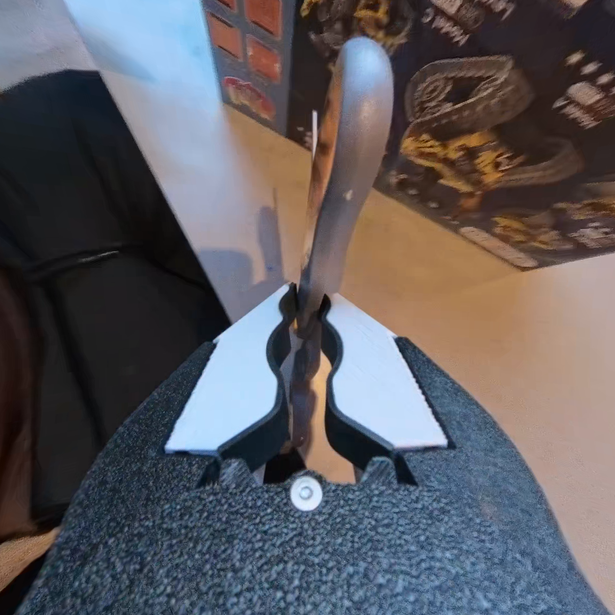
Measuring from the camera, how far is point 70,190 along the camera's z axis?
1.031ft

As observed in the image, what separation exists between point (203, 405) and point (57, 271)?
335 mm

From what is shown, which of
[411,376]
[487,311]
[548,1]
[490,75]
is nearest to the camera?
[411,376]

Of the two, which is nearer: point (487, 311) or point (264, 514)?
point (264, 514)

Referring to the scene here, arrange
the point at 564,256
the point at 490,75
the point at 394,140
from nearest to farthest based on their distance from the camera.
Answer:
the point at 490,75
the point at 394,140
the point at 564,256

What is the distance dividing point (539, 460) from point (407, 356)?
28.3 cm

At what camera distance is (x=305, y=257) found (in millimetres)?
116

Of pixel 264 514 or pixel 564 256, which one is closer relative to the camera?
pixel 264 514

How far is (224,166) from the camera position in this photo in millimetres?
244

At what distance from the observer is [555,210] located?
0.184 meters

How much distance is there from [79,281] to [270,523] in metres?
0.358

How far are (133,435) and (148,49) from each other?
1.040 ft

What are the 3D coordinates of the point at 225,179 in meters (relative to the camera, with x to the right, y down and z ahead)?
(-0.070, -0.109, 0.243)

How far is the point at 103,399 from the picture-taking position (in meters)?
0.288

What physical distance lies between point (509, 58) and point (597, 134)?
0.056 m

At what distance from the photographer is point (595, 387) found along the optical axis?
27.3cm

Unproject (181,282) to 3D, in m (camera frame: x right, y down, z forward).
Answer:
(-0.155, -0.030, 0.345)

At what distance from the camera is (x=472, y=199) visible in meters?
0.210

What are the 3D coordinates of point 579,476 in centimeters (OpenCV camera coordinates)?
(25.9, 16.1, 26.3)

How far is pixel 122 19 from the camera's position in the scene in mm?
240

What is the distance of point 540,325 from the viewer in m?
0.271

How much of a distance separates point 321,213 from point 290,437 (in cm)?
18.7

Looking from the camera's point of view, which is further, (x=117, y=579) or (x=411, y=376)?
(x=411, y=376)
